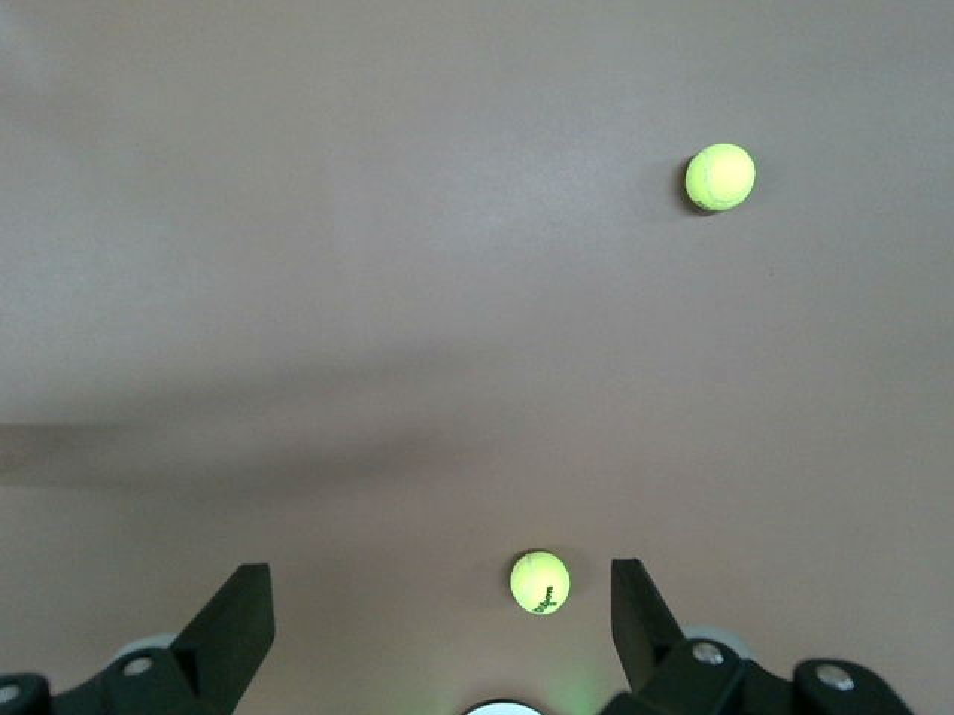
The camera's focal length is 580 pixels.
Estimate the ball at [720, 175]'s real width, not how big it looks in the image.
About 6.5 centimeters.
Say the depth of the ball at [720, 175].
About 56.7 centimeters.
